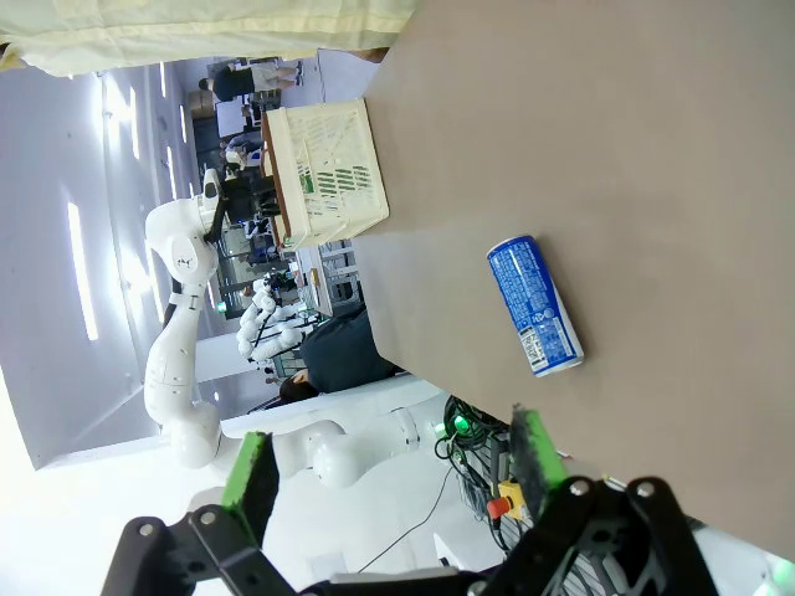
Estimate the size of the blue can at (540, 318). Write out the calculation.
True size ~ 13.3 cm
Opposite edges: (509, 240), (561, 370)
Size in the image = sqrt((561 - 509)**2 + (370 - 240)**2) = 140 px
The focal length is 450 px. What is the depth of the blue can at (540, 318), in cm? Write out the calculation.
Distance = focal length * true size / size in the image = 450 * 13.3 / 140 = 42.8 cm
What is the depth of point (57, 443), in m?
1.839
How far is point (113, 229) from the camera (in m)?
3.466
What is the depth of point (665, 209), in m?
0.280
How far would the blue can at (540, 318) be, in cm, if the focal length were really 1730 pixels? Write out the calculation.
Distance = focal length * true size / size in the image = 1730 * 13.3 / 140 = 164.3 cm
